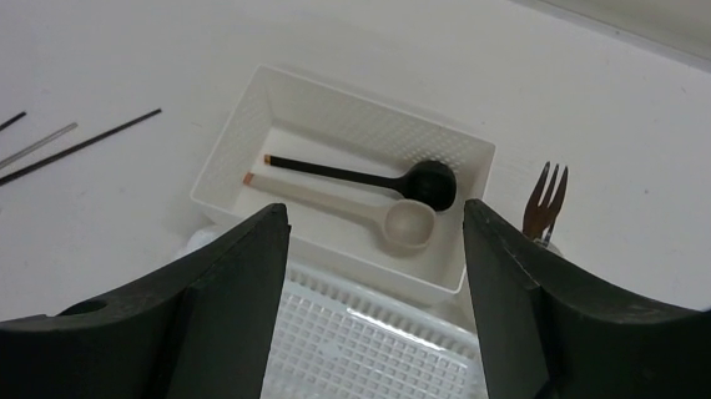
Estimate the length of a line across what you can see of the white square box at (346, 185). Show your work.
Real span ≈ 13.6 cm
Opposite edges: (317, 265), (378, 102)
Apparent span = sqrt((378 - 317)^2 + (265 - 102)^2) = 174 px
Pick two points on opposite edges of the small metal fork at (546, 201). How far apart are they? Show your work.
Real span ≈ 2.3 cm
Opposite edges: (530, 196), (560, 207)
Apparent span = sqrt((560 - 530)^2 + (207 - 196)^2) = 32 px
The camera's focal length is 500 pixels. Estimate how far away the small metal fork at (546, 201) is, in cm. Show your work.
Depth = focal length * real span / apparent span = 500 * 2.3 / 32 = 35.9 cm
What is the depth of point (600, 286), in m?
0.082
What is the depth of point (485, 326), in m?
0.114
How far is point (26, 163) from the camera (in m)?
0.439
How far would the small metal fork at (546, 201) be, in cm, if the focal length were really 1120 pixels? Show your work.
Depth = focal length * real span / apparent span = 1120 * 2.3 / 32 = 80.5 cm
